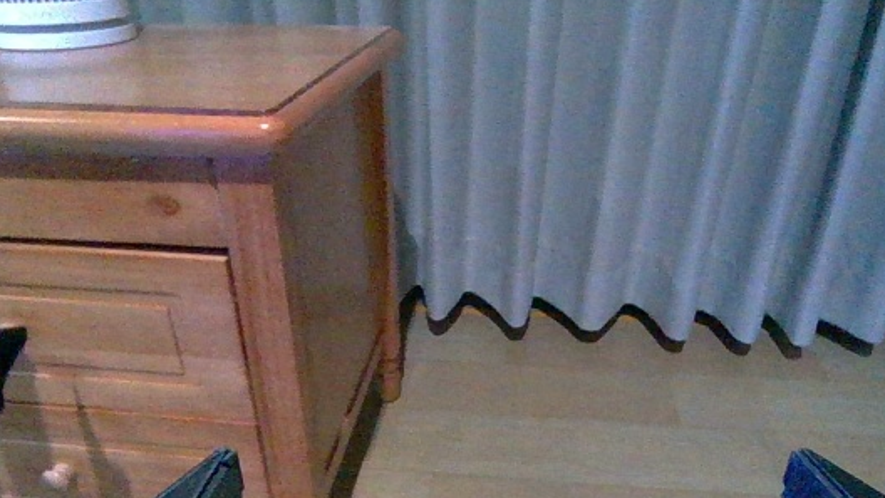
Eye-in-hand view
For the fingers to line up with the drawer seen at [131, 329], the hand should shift 0.24 metres to the left.
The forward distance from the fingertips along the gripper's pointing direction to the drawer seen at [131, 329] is 0.33 metres.
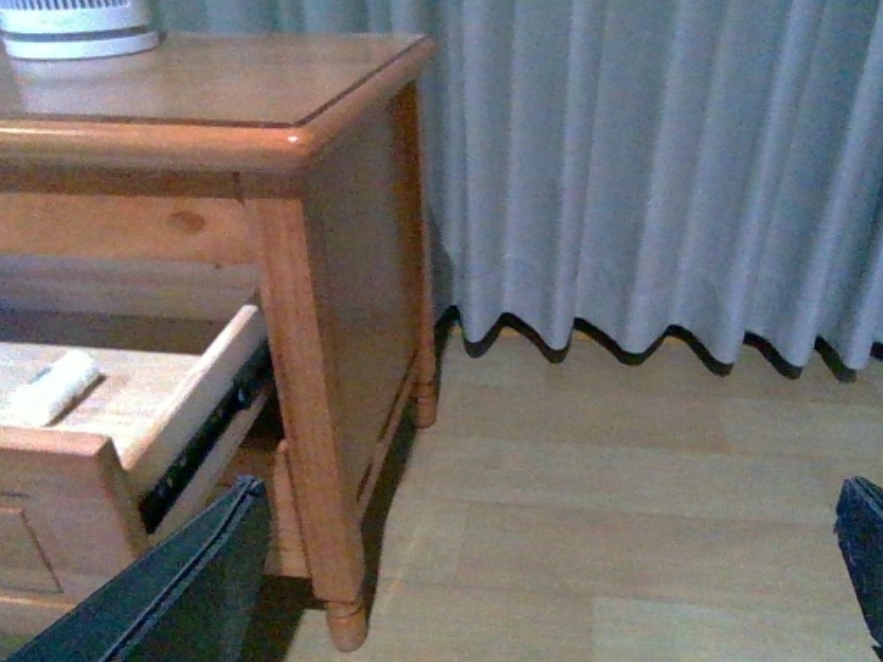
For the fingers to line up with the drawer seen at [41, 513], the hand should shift 0.22 metres to the left.
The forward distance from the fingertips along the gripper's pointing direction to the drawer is 0.17 metres.
